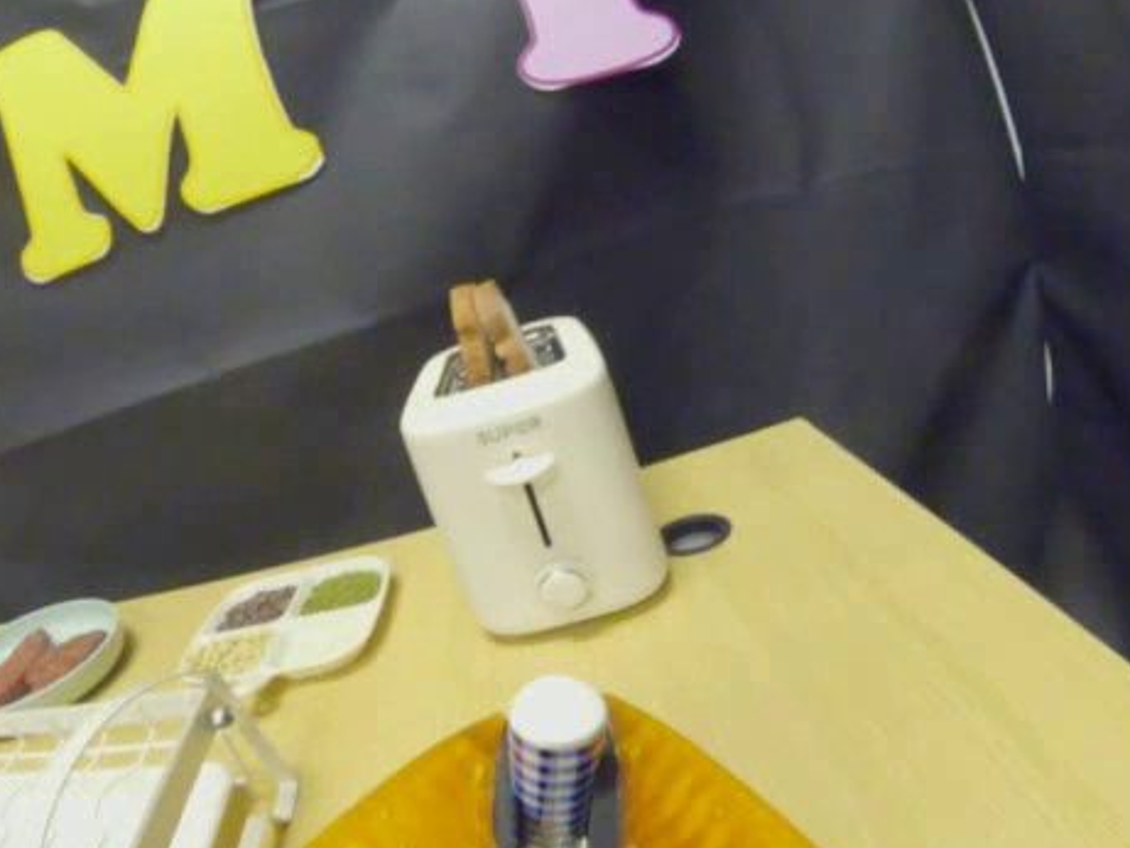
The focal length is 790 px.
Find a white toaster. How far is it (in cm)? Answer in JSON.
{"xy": [518, 444], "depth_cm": 41.6}
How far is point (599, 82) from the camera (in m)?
0.713
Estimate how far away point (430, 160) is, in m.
0.716
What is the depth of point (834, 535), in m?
0.466
